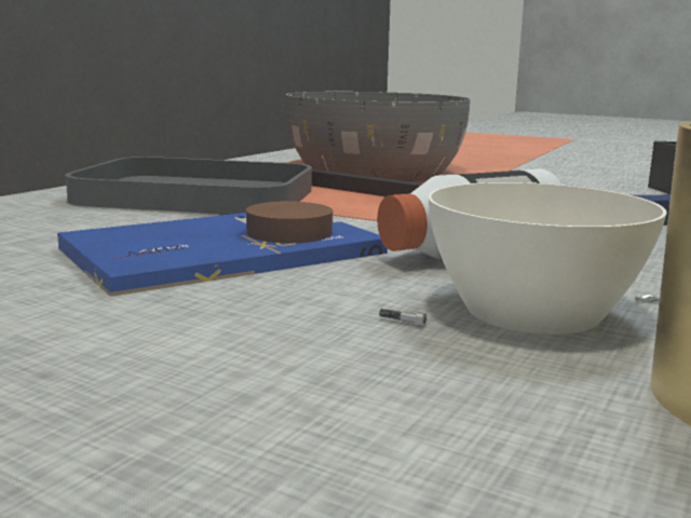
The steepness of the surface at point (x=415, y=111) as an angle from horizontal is 89°.
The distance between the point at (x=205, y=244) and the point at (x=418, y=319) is 5.7in.
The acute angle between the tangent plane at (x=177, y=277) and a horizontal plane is 90°.
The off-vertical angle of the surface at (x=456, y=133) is 11°.
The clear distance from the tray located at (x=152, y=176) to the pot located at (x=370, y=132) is 1.6in.
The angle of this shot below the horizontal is 15°.
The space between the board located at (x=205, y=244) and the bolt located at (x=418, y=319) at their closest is 3.4in.
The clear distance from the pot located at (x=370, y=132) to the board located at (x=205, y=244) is 6.1in.
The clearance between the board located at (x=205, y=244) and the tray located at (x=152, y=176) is 0.9in.
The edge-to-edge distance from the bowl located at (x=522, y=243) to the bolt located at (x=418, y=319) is 0.8in.
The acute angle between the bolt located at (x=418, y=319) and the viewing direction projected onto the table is 64°.
